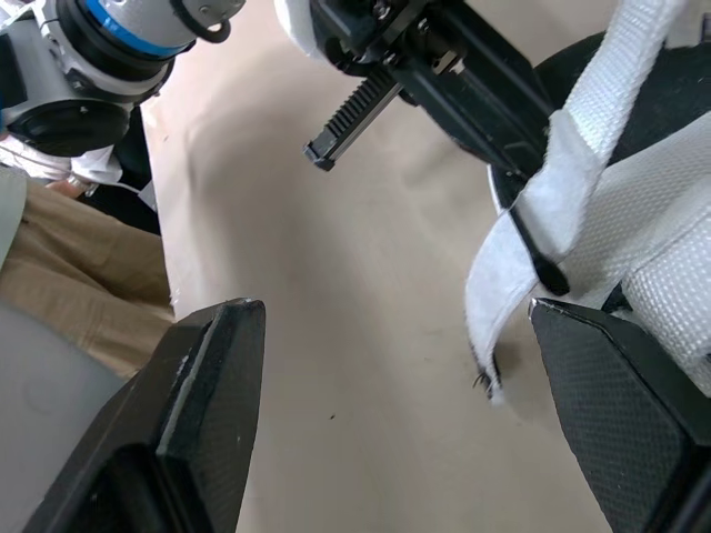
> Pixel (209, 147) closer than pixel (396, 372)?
no
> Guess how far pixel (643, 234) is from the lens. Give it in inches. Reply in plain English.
I'd estimate 3.5 inches.
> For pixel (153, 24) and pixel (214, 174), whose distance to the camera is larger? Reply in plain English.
Looks like pixel (214, 174).
